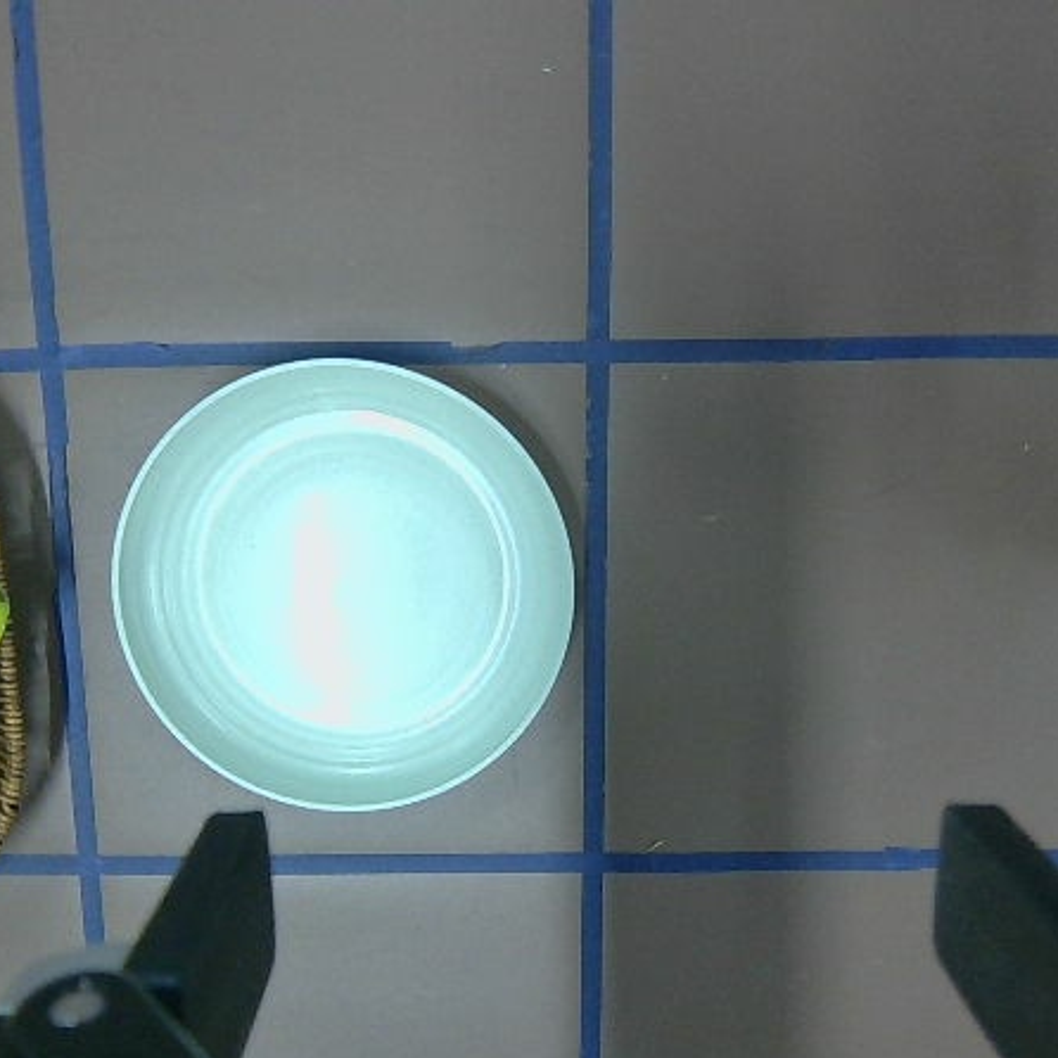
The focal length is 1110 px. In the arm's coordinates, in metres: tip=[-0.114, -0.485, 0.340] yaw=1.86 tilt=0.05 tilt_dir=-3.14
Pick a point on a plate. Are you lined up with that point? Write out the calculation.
Plate: at (347, 580)
Spot straight below the gripper: (555, 539)
Offset right in the picture ≈ -0.092 m
Offset up in the picture ≈ -0.019 m
Picture right, in the arm's axes = (cos(yaw), sin(yaw)) = (cos(1.86), sin(1.86)) = (-0.285, 0.958)
Picture up, in the arm's axes = (-sin(yaw), cos(yaw)) = (-0.958, -0.285)
Move = offset right · picture right + offset up · picture up = -0.092 · (-0.285, 0.958) + (-0.019) · (-0.958, -0.285) = (0.044, -0.083) m
New position = tip + move = (-0.114, -0.485) + (0.044, -0.083) = (-0.070, -0.568) m
Distance to move = √(0.044² + (-0.083)²) = 0.094 m
Lined up (within 0.02 m)? 0.094 ≥ 0.02, so no
